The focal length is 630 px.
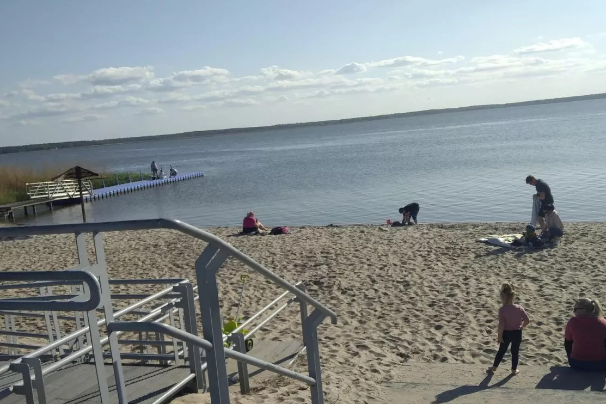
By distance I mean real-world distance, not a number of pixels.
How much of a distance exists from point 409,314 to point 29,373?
23.0 ft

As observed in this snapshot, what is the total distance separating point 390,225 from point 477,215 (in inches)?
241

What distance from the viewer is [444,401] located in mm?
5839

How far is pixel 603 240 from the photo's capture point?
1432 centimetres

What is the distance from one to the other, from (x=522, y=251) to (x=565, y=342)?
7129 millimetres

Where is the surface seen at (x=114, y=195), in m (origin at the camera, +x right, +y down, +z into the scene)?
(-14.20, -0.45, 47.37)

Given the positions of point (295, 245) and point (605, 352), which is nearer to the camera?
point (605, 352)

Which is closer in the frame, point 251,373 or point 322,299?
point 251,373

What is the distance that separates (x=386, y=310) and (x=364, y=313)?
36 cm

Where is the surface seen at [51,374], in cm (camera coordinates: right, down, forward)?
(-193, 133, 477)

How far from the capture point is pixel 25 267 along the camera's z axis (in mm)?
15789

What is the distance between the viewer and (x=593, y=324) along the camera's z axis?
649cm

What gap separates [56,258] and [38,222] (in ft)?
61.6

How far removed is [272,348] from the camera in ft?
24.7

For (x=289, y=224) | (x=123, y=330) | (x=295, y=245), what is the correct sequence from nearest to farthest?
(x=123, y=330)
(x=295, y=245)
(x=289, y=224)

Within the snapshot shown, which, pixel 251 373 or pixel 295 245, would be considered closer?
pixel 251 373

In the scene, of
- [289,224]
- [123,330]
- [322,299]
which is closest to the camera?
[123,330]

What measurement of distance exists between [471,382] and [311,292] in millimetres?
4854

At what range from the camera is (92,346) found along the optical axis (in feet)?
9.42

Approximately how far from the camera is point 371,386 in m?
6.46

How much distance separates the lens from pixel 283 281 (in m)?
3.30

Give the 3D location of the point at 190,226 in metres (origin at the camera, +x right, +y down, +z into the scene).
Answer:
(-0.48, 0.10, 2.69)

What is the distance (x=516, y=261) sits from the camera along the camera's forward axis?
12668 millimetres
